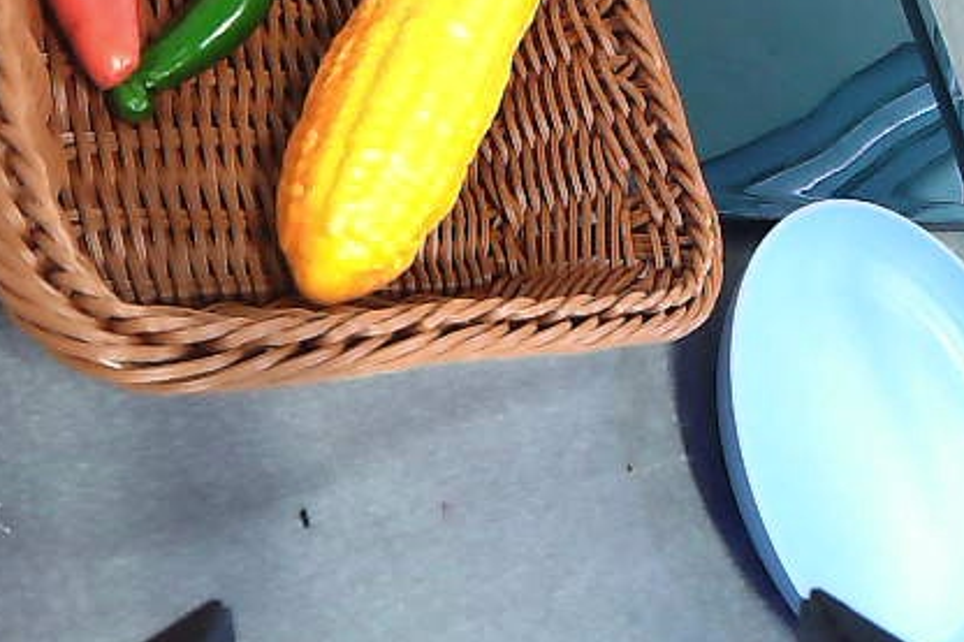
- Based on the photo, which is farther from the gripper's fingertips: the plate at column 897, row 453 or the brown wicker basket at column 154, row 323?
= plate
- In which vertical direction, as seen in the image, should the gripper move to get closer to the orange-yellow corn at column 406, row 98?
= up
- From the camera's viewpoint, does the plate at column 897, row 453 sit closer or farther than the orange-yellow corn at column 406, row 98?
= farther
